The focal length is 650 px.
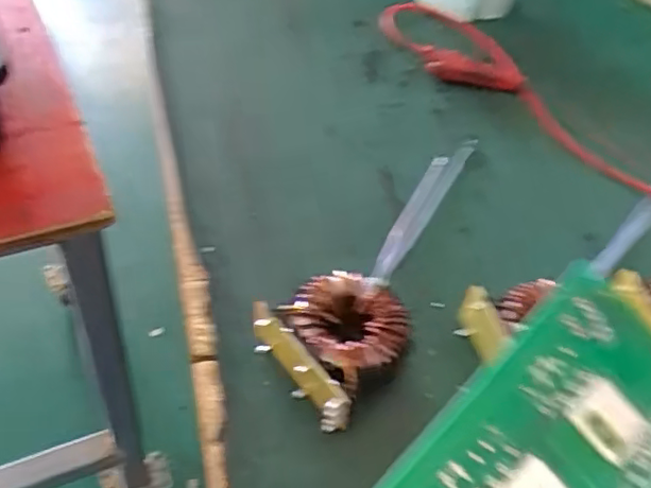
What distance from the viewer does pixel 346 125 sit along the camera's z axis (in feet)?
1.796

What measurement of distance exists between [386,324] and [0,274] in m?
0.954

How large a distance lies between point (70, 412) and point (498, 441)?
1162 mm

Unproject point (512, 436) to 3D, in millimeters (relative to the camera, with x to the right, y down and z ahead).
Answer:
(59, 61, 210)

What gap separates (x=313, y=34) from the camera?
605mm

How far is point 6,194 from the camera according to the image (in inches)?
17.67

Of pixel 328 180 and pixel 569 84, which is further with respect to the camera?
pixel 569 84

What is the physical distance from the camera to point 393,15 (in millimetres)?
653

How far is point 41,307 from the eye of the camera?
115.4cm

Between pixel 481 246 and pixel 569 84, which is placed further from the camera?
pixel 569 84

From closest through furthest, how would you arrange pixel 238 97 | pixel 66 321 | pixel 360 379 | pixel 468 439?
pixel 468 439 → pixel 360 379 → pixel 238 97 → pixel 66 321

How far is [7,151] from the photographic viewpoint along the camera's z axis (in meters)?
0.463

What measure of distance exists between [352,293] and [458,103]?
27.1cm

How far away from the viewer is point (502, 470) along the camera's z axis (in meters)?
0.208

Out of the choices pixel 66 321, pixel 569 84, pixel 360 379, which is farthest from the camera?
pixel 66 321

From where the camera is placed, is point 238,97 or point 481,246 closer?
point 481,246

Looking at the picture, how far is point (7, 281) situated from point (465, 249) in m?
0.930

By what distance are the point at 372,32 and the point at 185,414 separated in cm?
77.0

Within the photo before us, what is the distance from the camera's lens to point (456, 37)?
63.8 centimetres

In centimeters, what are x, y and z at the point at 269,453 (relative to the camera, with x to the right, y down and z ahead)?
(-3.0, 11.2, 34.5)

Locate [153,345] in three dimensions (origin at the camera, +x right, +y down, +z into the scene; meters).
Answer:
(-0.359, 0.212, 1.334)

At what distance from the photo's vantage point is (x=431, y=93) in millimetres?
586

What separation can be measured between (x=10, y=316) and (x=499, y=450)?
3.715ft
